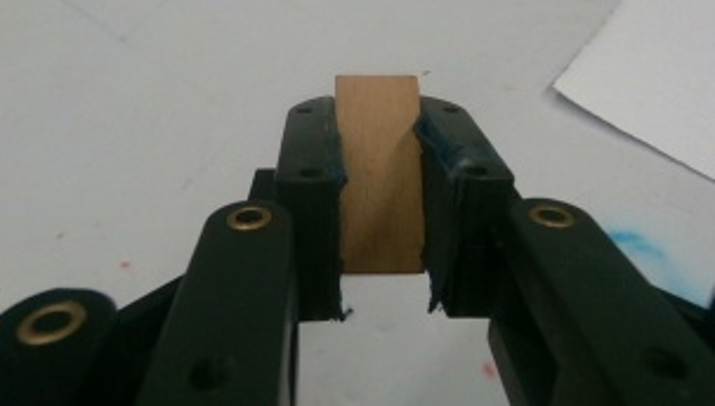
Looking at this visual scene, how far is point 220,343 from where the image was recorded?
56 mm

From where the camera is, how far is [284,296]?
0.206ft

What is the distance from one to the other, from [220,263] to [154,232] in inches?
5.71

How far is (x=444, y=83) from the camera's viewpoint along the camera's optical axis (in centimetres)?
21.1

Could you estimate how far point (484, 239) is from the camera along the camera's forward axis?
0.085m

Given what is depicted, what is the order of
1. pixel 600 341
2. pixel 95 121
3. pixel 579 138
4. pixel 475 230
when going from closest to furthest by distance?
1. pixel 600 341
2. pixel 475 230
3. pixel 579 138
4. pixel 95 121

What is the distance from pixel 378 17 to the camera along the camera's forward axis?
0.227 meters

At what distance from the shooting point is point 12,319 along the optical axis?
0.060m

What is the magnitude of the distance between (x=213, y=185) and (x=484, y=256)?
143 millimetres

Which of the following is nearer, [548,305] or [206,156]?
[548,305]

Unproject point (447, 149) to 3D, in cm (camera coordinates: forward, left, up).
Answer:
(9.0, -1.6, 0.9)

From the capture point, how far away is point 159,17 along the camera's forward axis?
0.788ft

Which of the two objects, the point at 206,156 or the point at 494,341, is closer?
the point at 494,341

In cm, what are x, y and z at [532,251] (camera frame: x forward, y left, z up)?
(7.2, -2.4, -0.7)

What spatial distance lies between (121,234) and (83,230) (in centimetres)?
1.7

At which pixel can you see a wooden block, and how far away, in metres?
(383, 173), 0.101 metres

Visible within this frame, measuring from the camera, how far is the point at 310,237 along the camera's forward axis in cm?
8.3

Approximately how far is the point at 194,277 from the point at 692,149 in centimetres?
19.4
